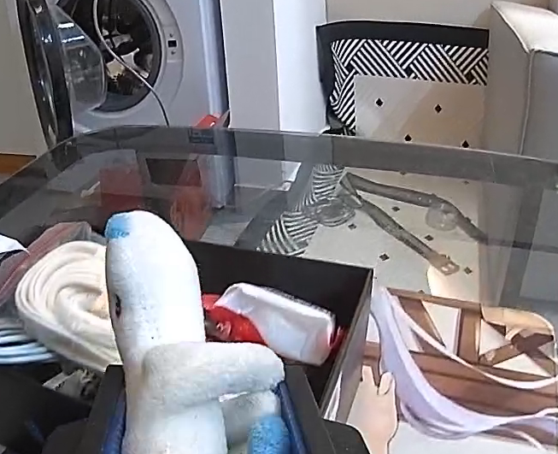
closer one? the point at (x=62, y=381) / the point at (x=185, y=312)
the point at (x=185, y=312)
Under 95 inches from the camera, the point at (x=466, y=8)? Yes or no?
yes
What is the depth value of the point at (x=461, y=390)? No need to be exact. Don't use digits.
eleven inches
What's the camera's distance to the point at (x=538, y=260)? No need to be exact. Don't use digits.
seventeen inches
